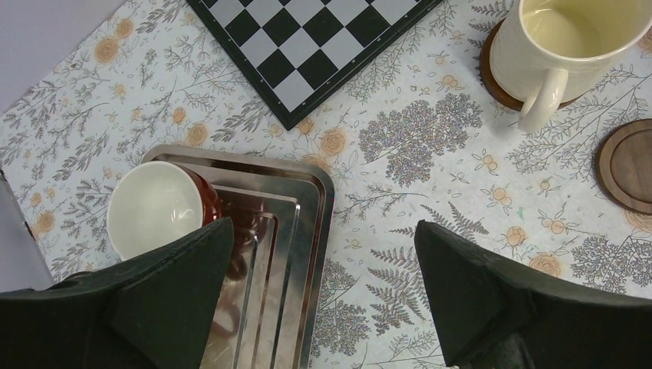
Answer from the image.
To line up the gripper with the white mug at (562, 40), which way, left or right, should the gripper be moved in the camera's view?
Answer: right
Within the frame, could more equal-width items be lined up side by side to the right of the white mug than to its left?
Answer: no
